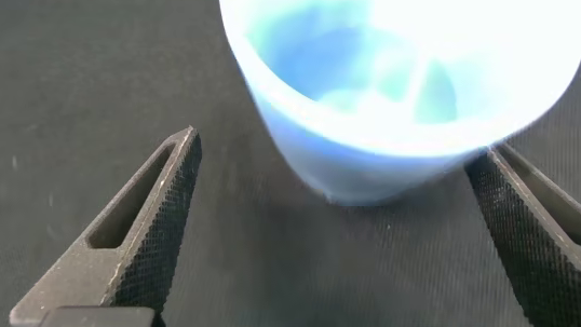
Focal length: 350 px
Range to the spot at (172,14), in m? 0.196
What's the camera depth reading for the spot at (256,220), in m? 0.152
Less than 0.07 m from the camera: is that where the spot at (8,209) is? no
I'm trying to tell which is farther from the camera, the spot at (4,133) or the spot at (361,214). spot at (4,133)
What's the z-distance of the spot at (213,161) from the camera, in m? 0.162
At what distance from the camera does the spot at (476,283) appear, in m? 0.137
